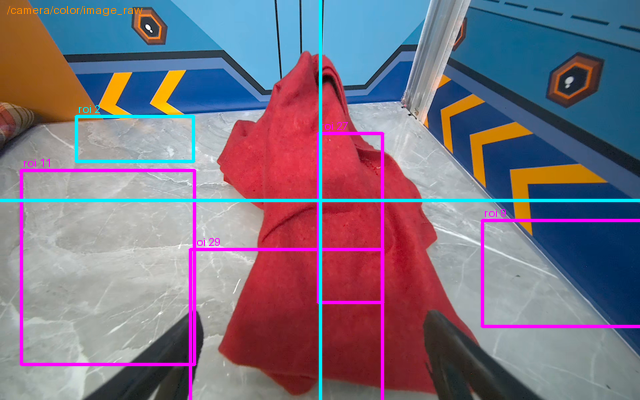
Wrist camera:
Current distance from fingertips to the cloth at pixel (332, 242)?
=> Roughly 5.4 centimetres.
